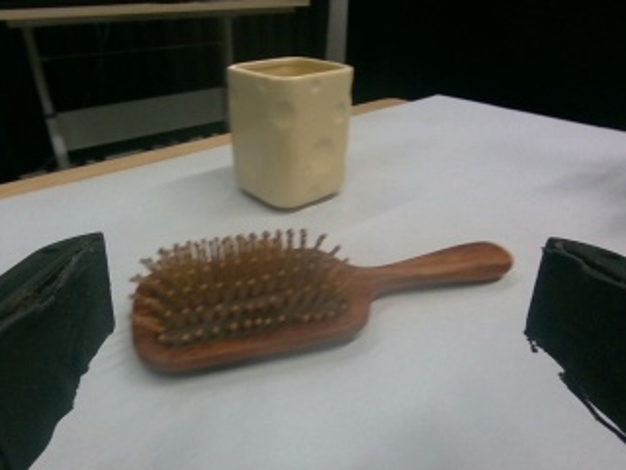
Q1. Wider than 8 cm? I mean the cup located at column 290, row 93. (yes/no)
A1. yes

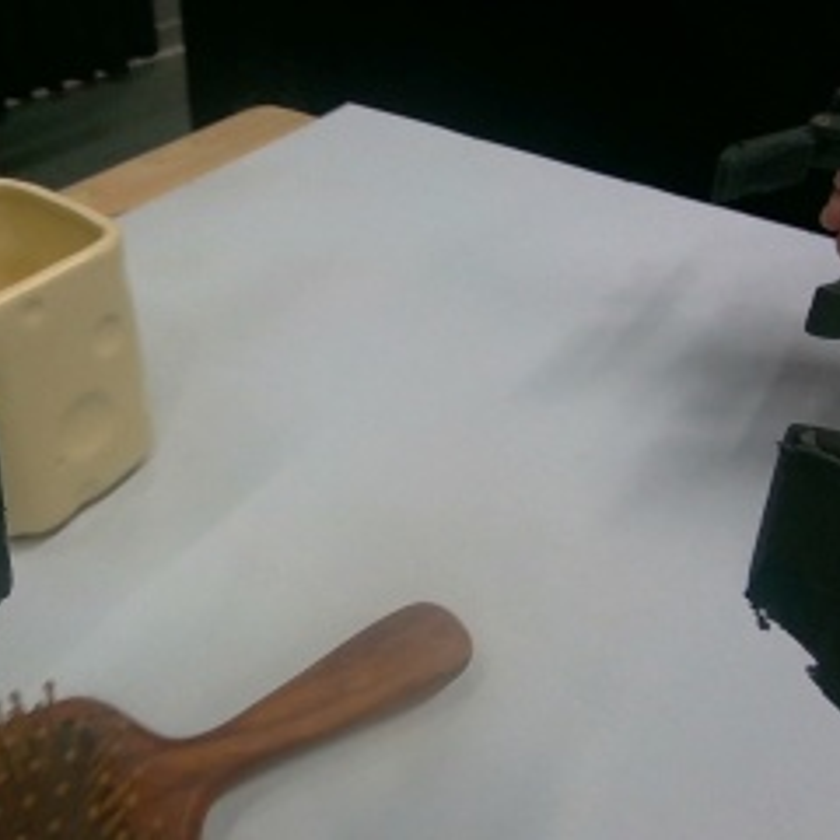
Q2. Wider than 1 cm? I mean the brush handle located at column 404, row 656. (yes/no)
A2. yes

